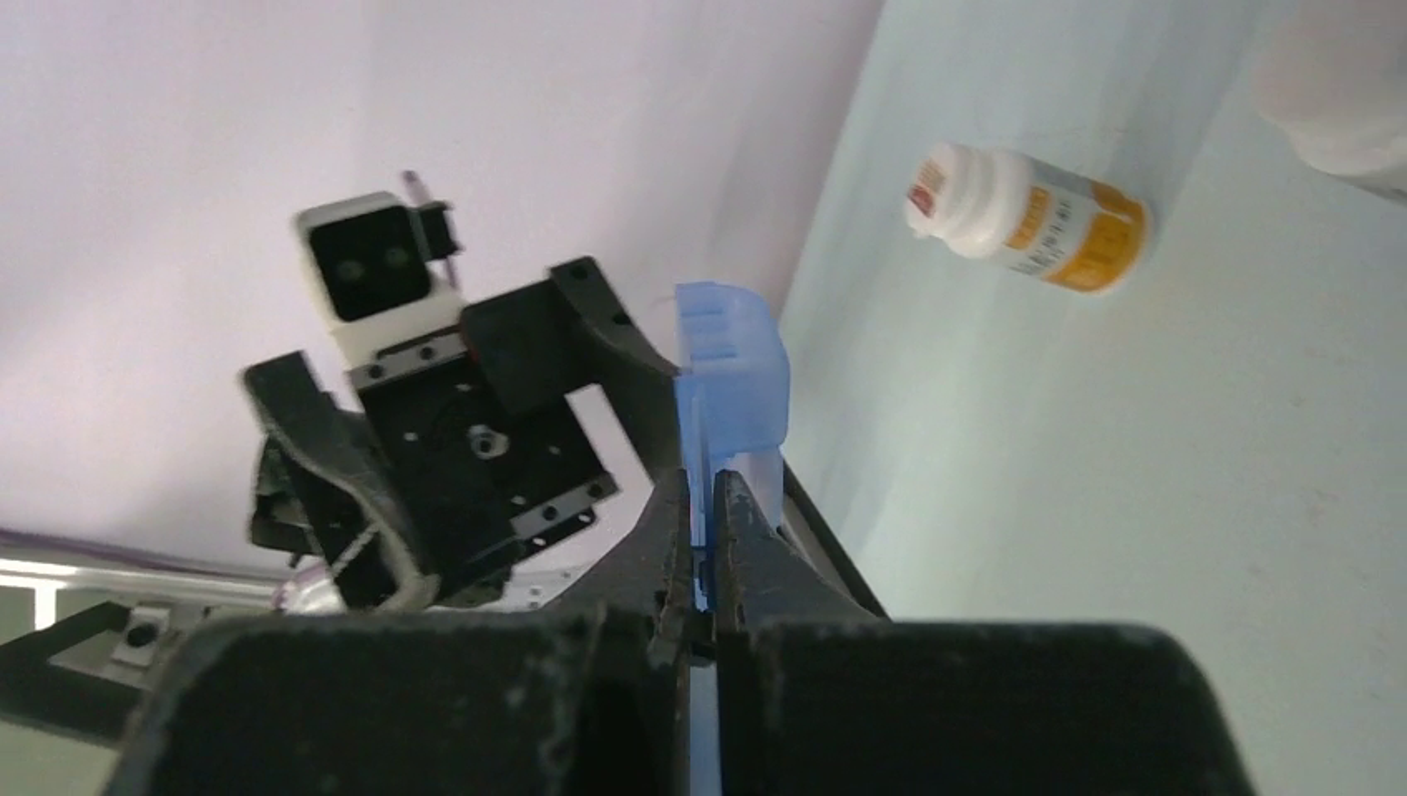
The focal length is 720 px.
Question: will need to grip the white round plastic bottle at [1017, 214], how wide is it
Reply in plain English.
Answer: Best guess: 4.6 centimeters.

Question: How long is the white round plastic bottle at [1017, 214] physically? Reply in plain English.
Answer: Roughly 10.9 centimeters at its longest.

